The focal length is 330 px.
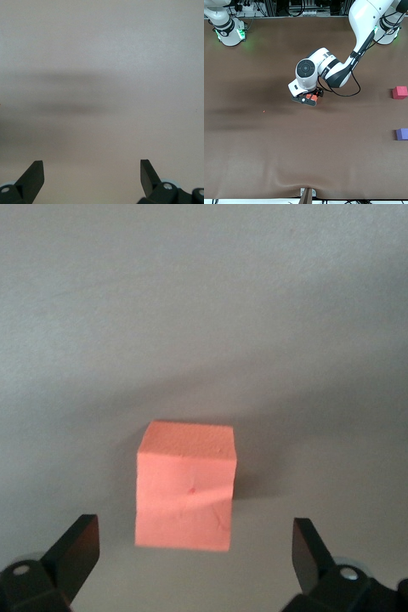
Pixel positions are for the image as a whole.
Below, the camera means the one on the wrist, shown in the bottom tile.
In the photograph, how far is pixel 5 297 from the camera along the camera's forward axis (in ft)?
0.724

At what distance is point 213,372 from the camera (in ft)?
0.752

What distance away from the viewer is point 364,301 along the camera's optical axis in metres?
0.212

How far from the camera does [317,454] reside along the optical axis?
0.242 m

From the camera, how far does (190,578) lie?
277 mm

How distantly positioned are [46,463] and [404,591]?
0.240 m

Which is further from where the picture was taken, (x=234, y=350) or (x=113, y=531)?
(x=113, y=531)

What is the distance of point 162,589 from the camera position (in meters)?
0.282

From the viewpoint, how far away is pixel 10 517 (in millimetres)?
267

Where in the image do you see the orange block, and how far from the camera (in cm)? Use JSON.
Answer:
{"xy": [186, 485], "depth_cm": 19.0}

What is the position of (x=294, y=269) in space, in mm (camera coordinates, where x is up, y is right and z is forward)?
(88, 58, 209)

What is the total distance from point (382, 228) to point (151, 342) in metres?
0.163

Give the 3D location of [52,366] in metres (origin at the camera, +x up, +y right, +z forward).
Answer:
(0.029, -0.105, 0.232)

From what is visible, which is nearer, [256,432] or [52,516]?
[256,432]

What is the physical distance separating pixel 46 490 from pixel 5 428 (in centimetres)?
5.6

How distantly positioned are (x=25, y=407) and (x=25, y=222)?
12.1cm

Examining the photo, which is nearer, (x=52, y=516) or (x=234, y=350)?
(x=234, y=350)

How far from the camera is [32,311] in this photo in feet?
0.730
